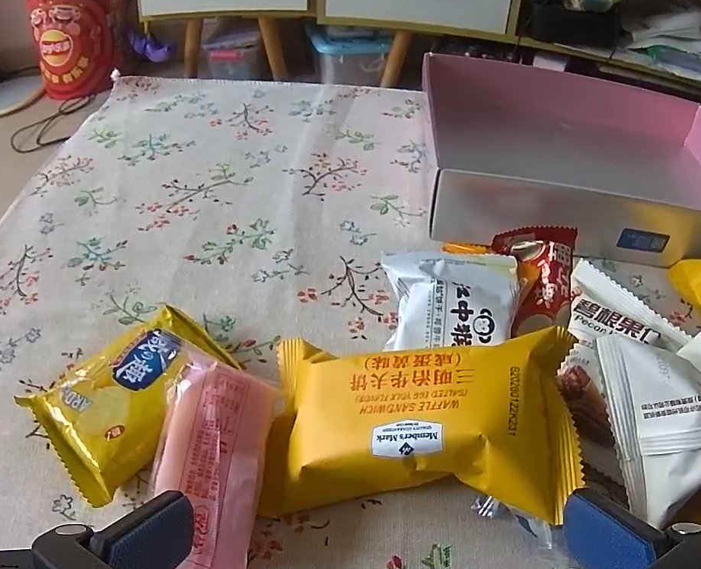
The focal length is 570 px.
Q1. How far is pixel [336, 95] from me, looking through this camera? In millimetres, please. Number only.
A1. 467

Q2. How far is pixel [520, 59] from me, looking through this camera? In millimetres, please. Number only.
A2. 1102

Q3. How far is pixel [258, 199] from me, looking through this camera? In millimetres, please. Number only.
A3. 354

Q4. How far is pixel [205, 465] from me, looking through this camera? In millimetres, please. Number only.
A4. 181

